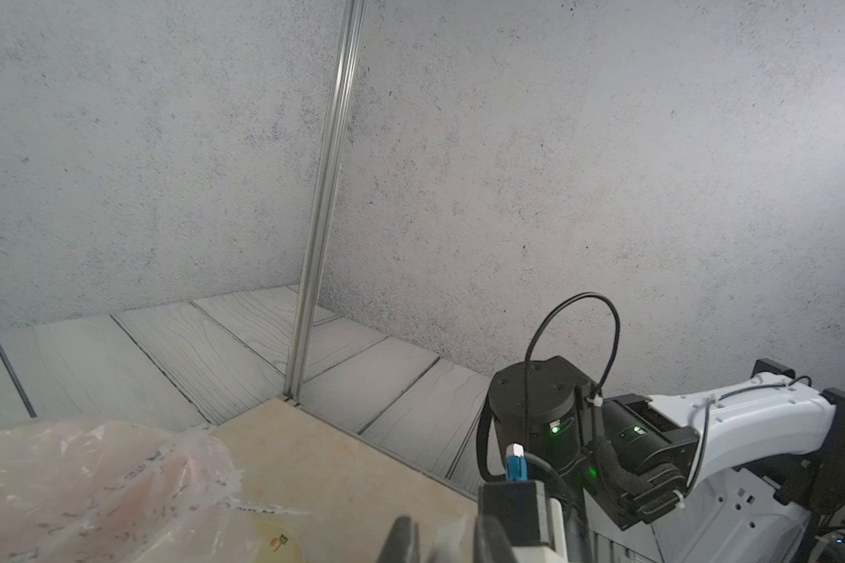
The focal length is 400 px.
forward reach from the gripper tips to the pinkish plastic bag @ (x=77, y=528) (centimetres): 15.4
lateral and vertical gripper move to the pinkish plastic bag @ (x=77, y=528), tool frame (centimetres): 29.9 left and 21.9 down
